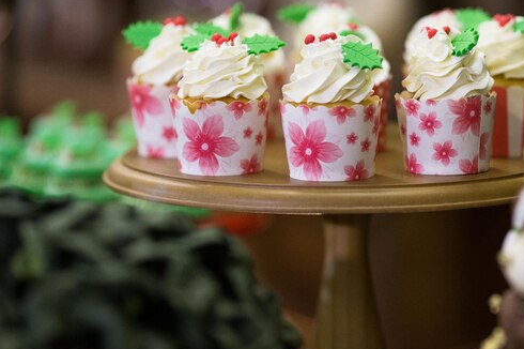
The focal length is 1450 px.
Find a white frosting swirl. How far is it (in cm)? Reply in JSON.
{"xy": [327, 76], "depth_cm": 93.5}
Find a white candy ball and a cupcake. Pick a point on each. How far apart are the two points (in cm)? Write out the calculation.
White candy ball: pixel (523, 261), depth ≈ 68.1 cm
Cupcake: pixel (446, 105), depth ≈ 95.1 cm
Gap across the image ≈ 8.2 cm
Depth gap = 95.1 − 68.1 = 27.0 cm
Distance = √(gap across the image² + depth gap²) = √(8.2² + 27.0²) = 28.2 cm
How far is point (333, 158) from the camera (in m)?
0.941
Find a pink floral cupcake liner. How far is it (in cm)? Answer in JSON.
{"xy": [330, 140], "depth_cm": 94.0}
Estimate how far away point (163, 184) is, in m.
0.937
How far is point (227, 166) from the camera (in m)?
0.971
